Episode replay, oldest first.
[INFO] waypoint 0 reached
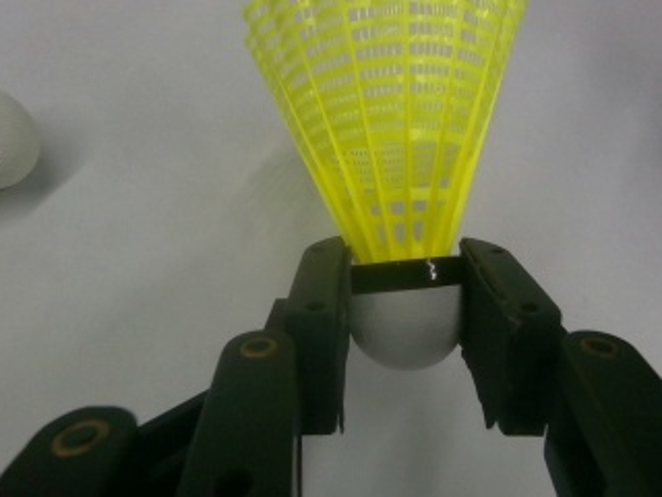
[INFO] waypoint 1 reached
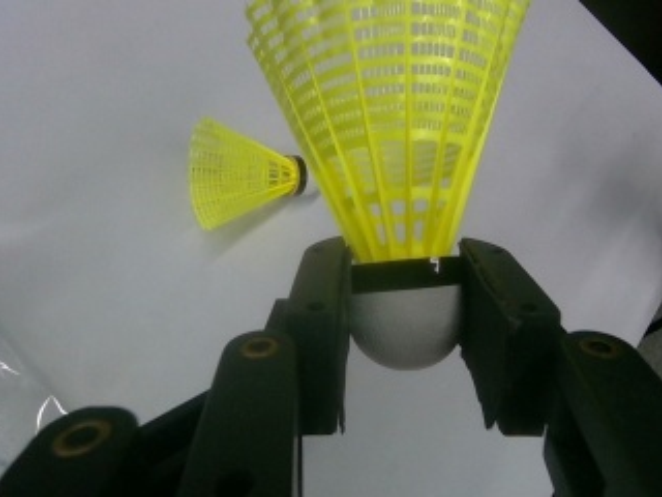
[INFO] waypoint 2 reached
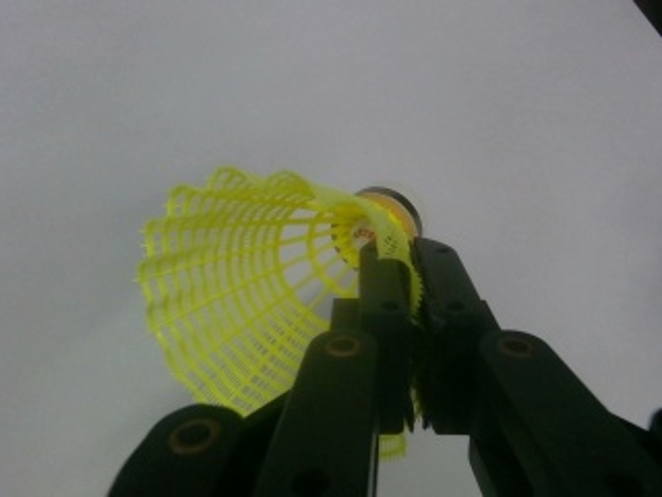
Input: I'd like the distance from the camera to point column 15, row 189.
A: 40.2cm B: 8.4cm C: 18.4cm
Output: C
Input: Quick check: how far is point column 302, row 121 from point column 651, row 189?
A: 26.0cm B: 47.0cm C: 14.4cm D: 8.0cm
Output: A
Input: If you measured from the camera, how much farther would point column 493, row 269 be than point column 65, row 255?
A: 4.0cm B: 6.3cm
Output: B
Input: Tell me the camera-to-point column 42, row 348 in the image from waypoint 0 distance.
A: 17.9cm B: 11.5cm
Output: B
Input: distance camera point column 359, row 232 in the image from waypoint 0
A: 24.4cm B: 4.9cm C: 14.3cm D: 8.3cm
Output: D
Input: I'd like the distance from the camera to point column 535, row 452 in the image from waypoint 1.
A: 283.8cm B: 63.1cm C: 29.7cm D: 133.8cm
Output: C
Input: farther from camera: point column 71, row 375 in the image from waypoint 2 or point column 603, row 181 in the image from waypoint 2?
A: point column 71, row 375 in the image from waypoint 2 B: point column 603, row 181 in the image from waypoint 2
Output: B
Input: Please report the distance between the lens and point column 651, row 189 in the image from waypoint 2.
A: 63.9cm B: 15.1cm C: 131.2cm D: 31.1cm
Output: D
